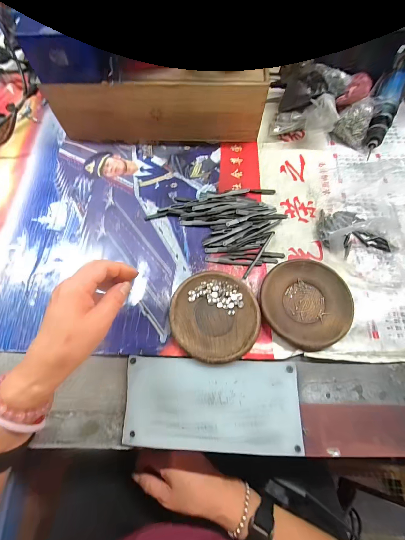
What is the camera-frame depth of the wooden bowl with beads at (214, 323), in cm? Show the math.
Edge pixels: (214, 271), (214, 364)
Physical size across the view ≈ 11.9 cm
Size in the image = 364 − 271 = 93 px
Focal length ≈ 260 px
Depth = focal length × physical size ÷ size in the image = 260 × 11.9 ÷ 93 = 33.3 cm
